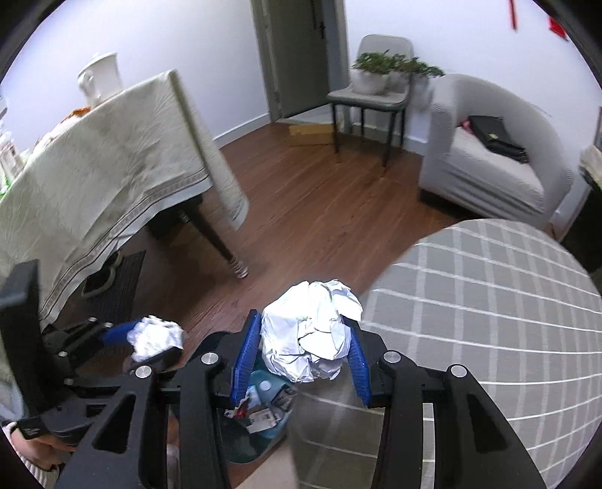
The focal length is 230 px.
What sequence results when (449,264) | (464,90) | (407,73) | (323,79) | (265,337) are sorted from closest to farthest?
1. (265,337)
2. (449,264)
3. (464,90)
4. (407,73)
5. (323,79)

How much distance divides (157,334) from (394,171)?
1.371m

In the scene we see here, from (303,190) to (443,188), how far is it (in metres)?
0.689

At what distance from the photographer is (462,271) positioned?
18.3 cm

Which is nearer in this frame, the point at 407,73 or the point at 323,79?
the point at 407,73

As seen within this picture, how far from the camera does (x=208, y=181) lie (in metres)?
0.464

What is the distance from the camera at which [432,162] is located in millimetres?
808

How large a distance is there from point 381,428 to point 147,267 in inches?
45.18

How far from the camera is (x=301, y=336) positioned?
9.7 cm

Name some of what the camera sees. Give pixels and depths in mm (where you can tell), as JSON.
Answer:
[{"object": "cream cloth", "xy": [93, 161]}, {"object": "grey armchair", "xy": [488, 150]}, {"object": "grey checked cloth", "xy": [488, 320], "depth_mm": 148}]

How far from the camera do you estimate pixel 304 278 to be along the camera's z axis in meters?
0.821

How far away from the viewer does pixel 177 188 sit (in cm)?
43.0

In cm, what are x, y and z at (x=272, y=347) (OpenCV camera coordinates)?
(-1.3, 4.4, 10.1)

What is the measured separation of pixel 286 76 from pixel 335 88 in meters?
0.848

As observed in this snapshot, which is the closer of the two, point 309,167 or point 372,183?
point 372,183

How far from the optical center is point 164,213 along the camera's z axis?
1.017 m

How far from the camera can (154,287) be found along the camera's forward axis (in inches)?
33.89

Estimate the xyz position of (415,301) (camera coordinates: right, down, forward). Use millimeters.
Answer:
(96, 40, 173)
